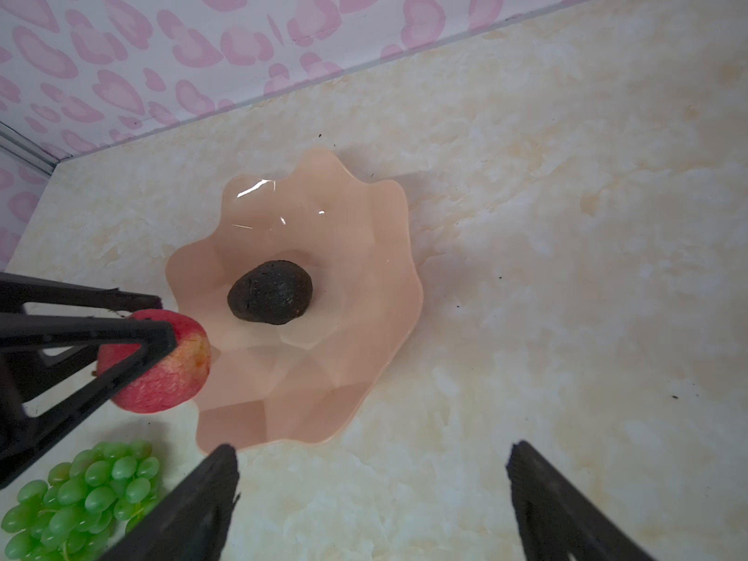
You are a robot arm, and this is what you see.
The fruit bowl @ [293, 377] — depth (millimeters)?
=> About 280 millimeters.
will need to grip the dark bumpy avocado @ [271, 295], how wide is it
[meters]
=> About 0.051 meters.
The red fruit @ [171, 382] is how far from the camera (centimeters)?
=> About 17.3 centimeters.
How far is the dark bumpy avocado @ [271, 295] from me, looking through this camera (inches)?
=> About 10.5 inches.
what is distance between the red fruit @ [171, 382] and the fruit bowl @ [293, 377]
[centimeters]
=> About 11.8 centimeters.
